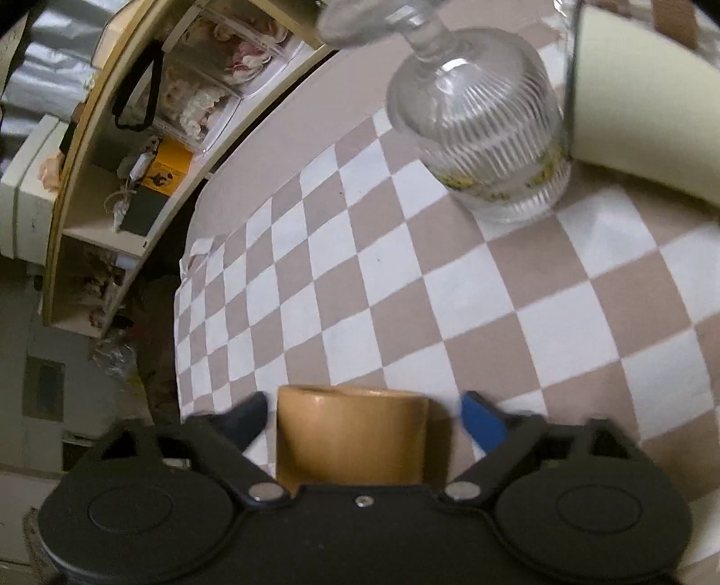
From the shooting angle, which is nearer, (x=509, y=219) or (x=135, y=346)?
(x=509, y=219)

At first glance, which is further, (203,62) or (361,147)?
(203,62)

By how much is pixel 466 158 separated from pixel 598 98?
60 mm

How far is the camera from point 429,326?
7.02 inches

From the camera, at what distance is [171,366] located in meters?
0.57

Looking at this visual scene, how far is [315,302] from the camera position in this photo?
23.5 cm

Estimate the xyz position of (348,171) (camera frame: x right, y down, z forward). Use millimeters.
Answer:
(-15, -107, 239)

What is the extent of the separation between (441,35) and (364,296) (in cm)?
15.4

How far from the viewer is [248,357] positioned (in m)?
0.28

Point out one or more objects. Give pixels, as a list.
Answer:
- upside-down glass goblet (476, 139)
- cream cup (643, 121)

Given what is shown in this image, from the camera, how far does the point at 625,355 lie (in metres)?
0.11

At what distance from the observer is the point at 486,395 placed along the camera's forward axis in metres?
0.15

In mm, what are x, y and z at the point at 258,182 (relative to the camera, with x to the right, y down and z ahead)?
(-152, -181, 425)

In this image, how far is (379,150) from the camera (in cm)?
22.4

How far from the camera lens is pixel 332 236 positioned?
0.780 feet

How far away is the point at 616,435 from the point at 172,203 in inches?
33.03

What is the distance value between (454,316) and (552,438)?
101mm

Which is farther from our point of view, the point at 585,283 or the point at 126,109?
the point at 126,109
